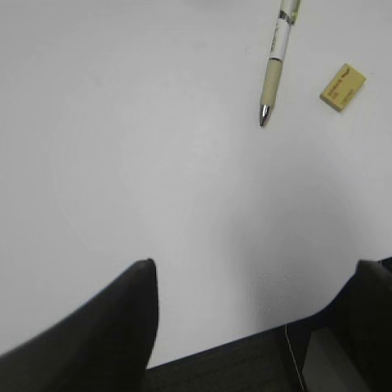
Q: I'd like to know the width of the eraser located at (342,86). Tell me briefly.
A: Looks like 21 millimetres.
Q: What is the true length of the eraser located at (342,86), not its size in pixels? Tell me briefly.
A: About 33 millimetres, I think.
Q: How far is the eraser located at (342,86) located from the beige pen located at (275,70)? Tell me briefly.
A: About 52 millimetres, straight-line.
